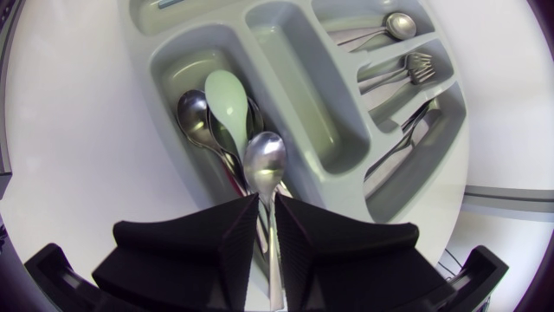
Grasp planning: width of the pale green plastic spoon at 227,99? Give it in m. Number only.
0.020
Depth reading at the metal fork? Give it in m. Number only.
0.198
For the light grey plastic drawer tray and the shiny metal spoon at 265,160, which is farther from the camera?
light grey plastic drawer tray
The pale green plastic spoon at 227,99 and the metal fork at 415,67: distance? Give it in m. Number only.
0.254
Compute the depth of the pale green plastic spoon at 227,99 in camera coordinates. Give it in m. Number only.
0.112
